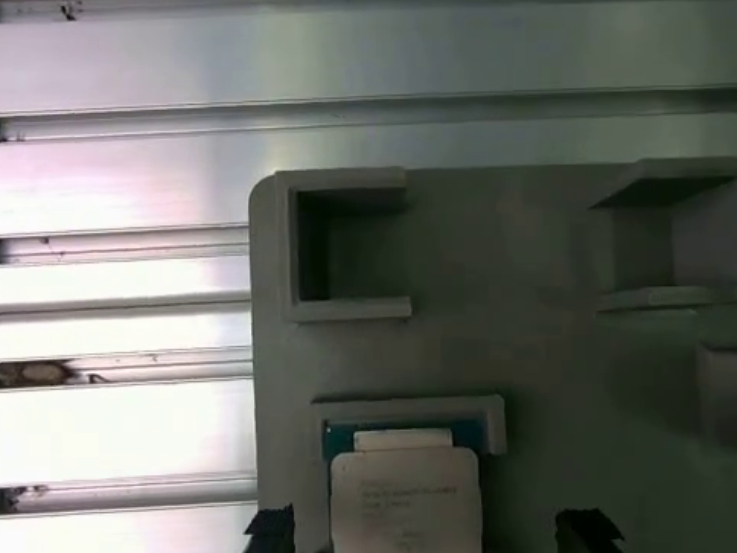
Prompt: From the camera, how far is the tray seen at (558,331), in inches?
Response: That's 7.4 in.

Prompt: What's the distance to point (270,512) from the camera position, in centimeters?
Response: Around 13.5 cm.

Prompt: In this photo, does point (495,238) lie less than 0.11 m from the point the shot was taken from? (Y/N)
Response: N

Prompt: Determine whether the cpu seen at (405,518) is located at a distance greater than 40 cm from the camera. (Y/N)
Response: N

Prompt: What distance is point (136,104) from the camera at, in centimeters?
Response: Estimated at 20.1 cm.

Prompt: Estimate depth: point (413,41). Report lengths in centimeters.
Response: It's 20.1 cm away.

